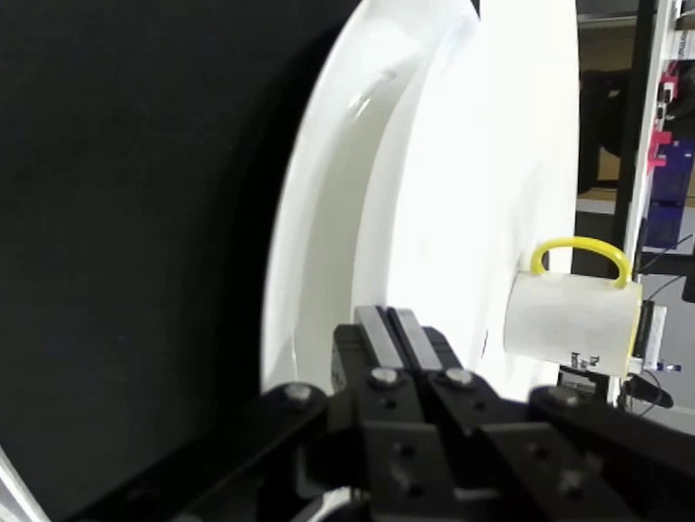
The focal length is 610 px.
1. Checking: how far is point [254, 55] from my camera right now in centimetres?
18.0
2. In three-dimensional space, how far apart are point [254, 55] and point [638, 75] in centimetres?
209.6
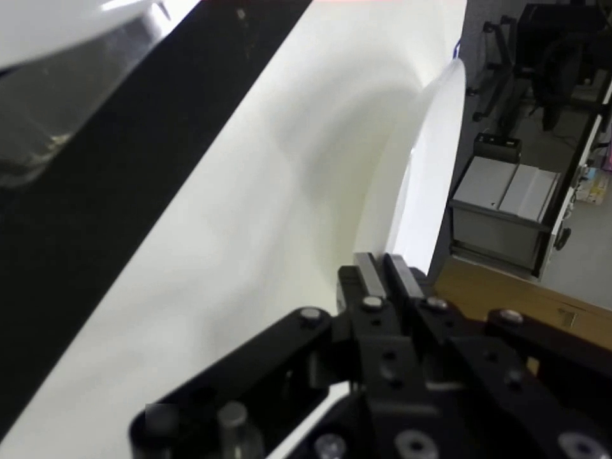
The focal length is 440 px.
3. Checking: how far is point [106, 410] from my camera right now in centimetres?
13.4
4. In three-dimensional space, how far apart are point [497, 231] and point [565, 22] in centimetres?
140.2
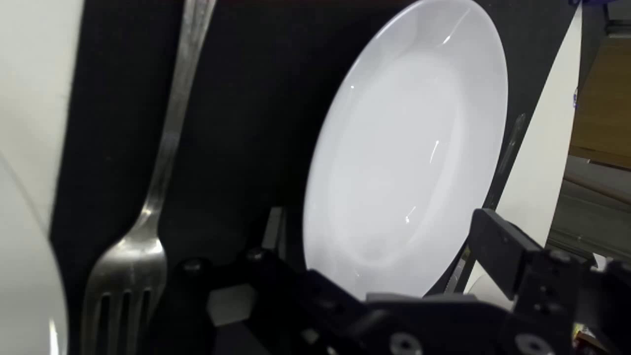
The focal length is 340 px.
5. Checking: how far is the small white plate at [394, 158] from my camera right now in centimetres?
19.5
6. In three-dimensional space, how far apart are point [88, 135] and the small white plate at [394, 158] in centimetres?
14.8
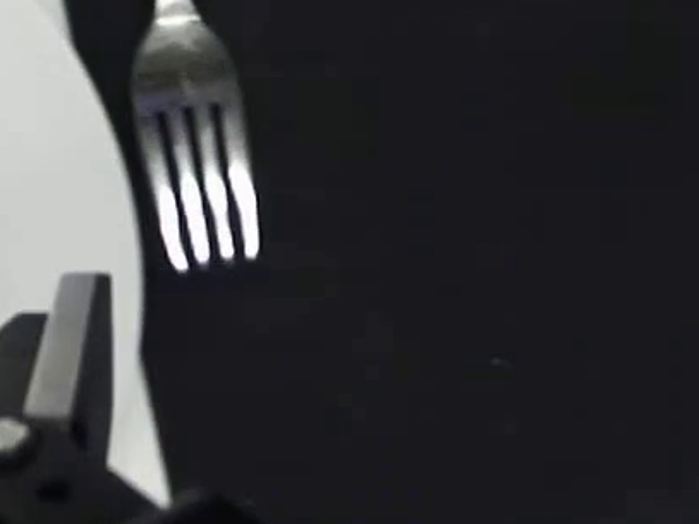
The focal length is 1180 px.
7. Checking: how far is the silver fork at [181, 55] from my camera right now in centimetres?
26.6
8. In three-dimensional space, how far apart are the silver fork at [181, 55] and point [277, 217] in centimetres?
4.8
